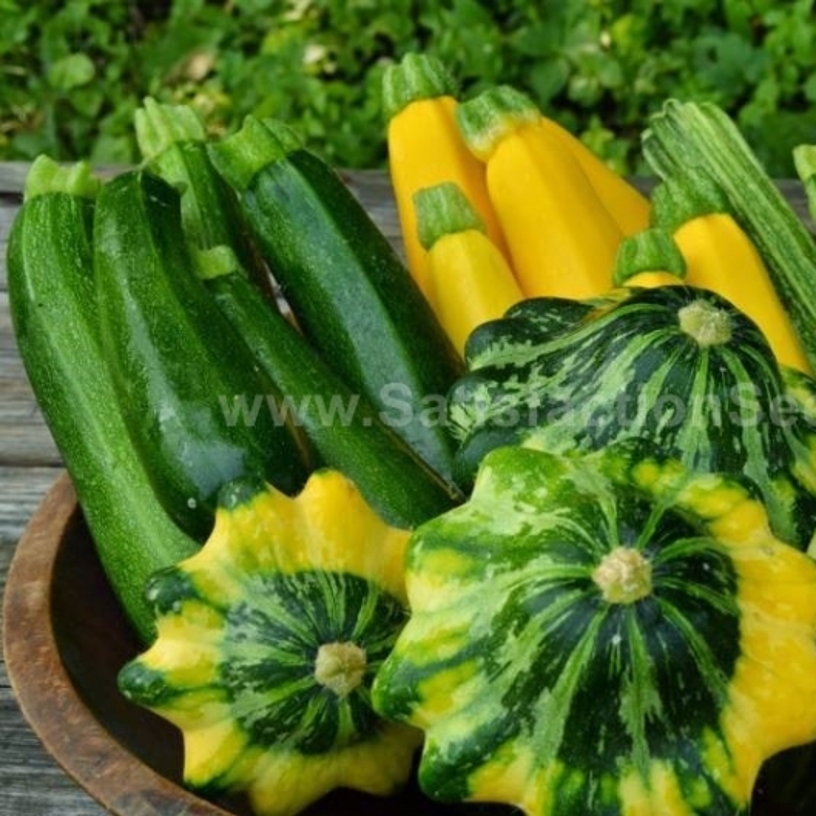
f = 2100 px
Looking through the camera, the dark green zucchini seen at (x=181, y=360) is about 63.4 cm away.
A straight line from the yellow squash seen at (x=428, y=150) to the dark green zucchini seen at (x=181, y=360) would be 15.4 cm long.
